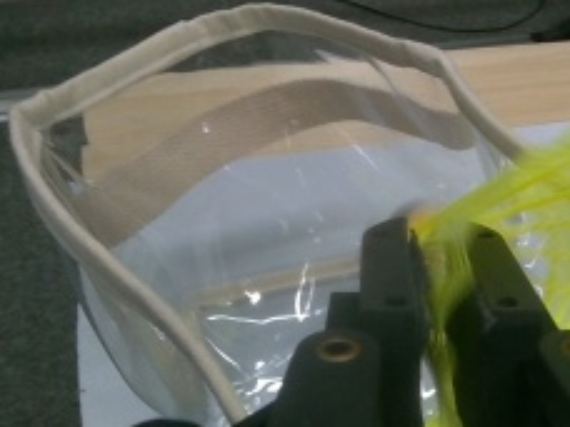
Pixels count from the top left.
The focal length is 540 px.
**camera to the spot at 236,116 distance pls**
Approximately 0.251 meters.

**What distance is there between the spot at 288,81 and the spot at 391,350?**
Approximately 0.186 meters.

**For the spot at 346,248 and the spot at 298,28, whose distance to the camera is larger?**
The spot at 346,248.

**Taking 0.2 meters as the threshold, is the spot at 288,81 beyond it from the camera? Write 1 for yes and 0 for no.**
1

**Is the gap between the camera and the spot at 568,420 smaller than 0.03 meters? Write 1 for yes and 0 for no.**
0

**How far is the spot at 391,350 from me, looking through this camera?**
Approximately 0.077 meters.

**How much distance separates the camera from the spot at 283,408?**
Approximately 0.062 meters.

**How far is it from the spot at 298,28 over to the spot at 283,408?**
Approximately 0.171 meters.

